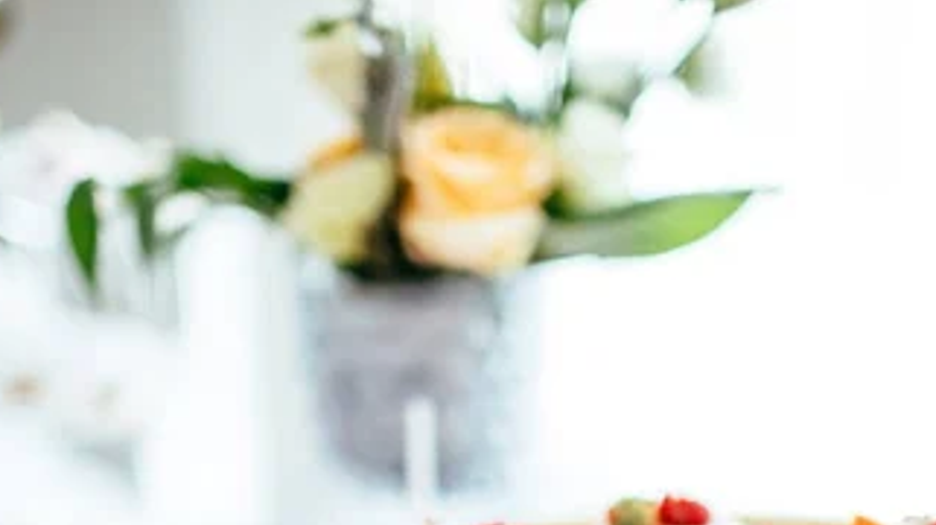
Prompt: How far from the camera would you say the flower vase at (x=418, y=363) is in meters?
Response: 1.19 m.

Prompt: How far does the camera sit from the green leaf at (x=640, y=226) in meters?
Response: 1.11 m.

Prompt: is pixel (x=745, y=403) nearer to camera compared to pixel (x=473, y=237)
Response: No.

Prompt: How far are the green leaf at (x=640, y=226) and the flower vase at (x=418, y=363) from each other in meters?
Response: 0.14 m.

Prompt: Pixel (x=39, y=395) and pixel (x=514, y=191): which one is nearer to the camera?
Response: Pixel (x=514, y=191).

